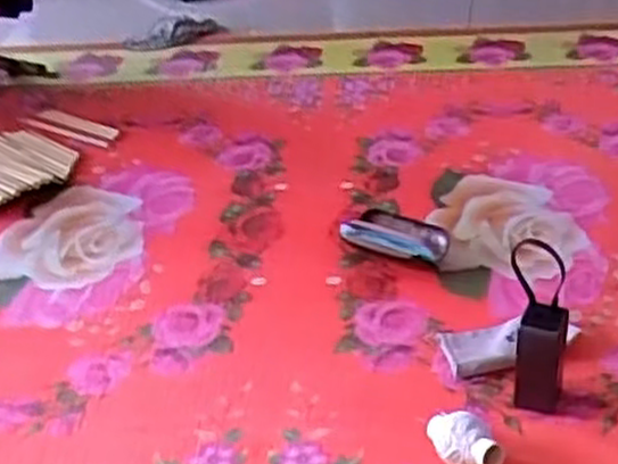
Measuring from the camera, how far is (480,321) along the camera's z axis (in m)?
1.182

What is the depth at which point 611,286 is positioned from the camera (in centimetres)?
120.9

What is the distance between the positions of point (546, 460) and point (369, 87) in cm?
96.4

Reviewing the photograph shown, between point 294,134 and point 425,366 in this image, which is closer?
point 425,366

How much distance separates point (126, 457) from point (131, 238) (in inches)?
18.60

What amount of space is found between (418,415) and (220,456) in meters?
0.237

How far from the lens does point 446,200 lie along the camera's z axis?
1.408 meters

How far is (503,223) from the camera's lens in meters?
1.379

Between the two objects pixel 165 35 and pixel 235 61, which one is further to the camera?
pixel 165 35

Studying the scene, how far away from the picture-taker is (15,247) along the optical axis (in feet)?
4.762

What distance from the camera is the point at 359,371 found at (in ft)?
3.666

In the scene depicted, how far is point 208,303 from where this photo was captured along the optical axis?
4.128 feet

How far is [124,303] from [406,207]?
0.463 m

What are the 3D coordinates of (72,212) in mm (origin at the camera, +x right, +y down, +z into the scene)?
(-383, -29, 1508)

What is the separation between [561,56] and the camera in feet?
5.992

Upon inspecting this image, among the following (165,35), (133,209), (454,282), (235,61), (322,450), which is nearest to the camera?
(322,450)

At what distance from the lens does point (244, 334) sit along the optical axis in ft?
3.944

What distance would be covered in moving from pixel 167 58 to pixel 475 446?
1.303 metres

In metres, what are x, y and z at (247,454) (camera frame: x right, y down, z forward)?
(-0.071, 0.258, 1.022)

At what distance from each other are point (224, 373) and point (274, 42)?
0.939 metres

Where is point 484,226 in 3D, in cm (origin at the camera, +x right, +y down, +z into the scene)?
(26.6, -0.8, 134.2)

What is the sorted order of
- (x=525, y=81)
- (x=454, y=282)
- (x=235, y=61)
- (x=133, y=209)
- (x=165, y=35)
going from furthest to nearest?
(x=165, y=35), (x=235, y=61), (x=525, y=81), (x=133, y=209), (x=454, y=282)

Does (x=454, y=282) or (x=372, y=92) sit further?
(x=372, y=92)
